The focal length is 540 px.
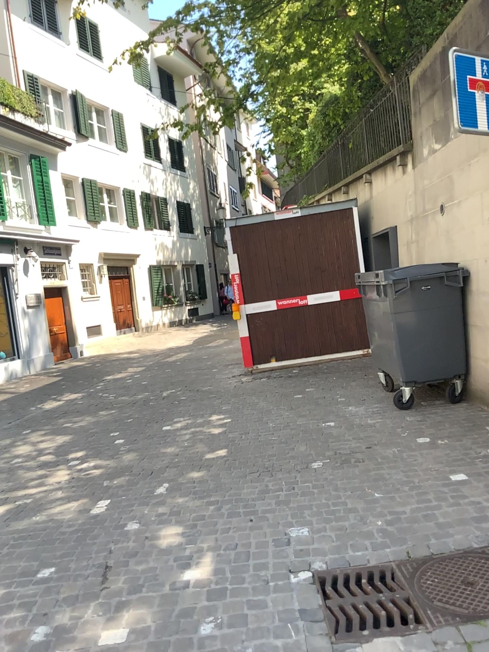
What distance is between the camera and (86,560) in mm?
2955

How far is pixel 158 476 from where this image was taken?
4191 millimetres

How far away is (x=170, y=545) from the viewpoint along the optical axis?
2996mm

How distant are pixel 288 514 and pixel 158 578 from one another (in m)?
0.88

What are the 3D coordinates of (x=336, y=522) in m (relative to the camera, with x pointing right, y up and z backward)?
(0.51, -1.11, -3.04)

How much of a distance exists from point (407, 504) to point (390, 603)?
94 centimetres

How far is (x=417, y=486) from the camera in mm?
3344

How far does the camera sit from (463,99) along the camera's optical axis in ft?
12.2

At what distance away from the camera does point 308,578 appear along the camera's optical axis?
2523 millimetres

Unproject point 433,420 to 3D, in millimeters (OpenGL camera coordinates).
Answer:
(1589, -815, -4602)

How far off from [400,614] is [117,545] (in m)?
1.63

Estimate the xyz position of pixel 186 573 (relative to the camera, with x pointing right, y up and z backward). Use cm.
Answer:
(-29, -123, -268)

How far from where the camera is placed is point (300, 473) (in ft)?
12.6

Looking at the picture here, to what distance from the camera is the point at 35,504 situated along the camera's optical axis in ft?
12.9

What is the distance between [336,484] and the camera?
3566mm
